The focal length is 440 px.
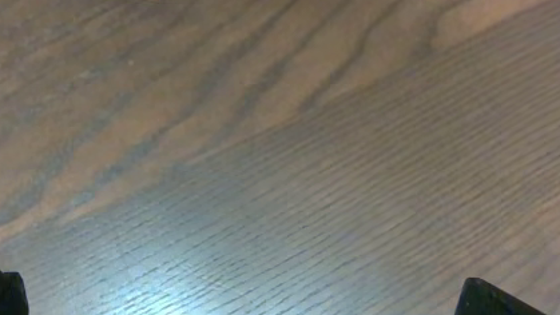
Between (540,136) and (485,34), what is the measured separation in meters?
0.066

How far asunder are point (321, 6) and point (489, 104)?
0.353ft

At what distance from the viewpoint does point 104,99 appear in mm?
216

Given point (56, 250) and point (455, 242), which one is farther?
point (455, 242)

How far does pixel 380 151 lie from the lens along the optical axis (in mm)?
241

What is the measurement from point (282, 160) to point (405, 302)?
109 millimetres

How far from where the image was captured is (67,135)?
21.6 centimetres

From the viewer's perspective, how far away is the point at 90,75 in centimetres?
21.3

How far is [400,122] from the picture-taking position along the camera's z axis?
0.241 m

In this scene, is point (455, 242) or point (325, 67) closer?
point (325, 67)

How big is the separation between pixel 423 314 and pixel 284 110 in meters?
0.143

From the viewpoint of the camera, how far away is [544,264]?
0.870ft

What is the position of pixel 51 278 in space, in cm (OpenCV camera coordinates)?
(-12.3, 6.5, 22.4)

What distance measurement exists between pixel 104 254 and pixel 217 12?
0.463ft

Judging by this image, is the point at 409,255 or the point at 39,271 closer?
the point at 39,271

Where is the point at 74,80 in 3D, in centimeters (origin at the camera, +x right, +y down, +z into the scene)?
(-10.5, -3.9, 21.3)

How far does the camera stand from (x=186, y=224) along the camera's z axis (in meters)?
0.231

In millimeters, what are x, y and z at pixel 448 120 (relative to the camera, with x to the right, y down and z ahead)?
(91, -20, 245)

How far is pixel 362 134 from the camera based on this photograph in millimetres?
239

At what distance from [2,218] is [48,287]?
0.045m

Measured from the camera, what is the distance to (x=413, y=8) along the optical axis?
234 mm
